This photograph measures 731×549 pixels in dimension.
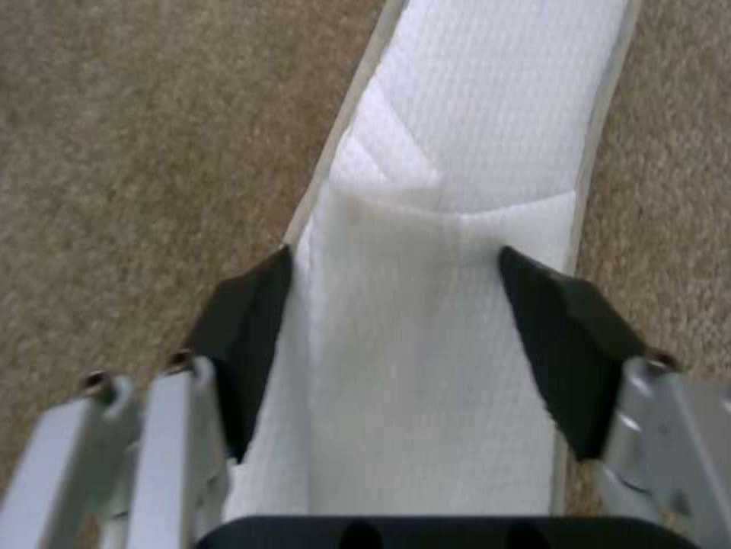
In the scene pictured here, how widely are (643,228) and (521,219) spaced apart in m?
0.041

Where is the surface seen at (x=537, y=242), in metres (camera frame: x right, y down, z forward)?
(0.067, -0.009, 0.142)

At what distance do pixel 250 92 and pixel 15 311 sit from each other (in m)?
0.097

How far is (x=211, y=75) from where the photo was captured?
0.436 ft

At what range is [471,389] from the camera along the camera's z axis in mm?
135

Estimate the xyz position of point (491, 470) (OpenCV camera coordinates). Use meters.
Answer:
(0.046, 0.054, 0.133)

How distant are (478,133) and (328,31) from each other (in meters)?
0.064

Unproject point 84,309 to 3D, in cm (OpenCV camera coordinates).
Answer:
(-9.5, 0.9, 12.1)

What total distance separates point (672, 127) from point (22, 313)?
23.6cm

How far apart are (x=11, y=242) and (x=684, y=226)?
23.7cm

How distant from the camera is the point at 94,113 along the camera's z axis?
13.0 cm

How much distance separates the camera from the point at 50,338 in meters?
0.120

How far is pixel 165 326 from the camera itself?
121mm

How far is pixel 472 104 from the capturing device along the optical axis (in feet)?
0.456

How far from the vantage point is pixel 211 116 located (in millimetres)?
131

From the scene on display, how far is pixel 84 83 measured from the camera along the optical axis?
132 millimetres

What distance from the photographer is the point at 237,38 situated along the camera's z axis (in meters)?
0.135

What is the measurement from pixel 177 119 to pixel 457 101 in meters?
0.103
